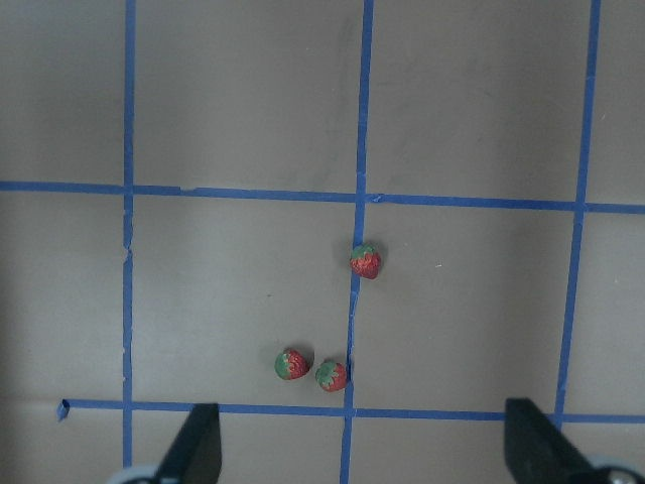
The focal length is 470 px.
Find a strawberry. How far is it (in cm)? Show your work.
Position in the image: (366, 259)
Edges: (360, 276), (370, 245)
Span in pixels = sqrt((370 - 360)**2 + (276 - 245)**2) = 33 px
True span ~ 3.3 cm
Distance = focal length * true span / span in pixels = 470 * 3.3 / 33 = 47.0 cm
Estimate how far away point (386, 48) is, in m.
0.479
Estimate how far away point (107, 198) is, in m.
0.488
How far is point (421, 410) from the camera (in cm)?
51.7
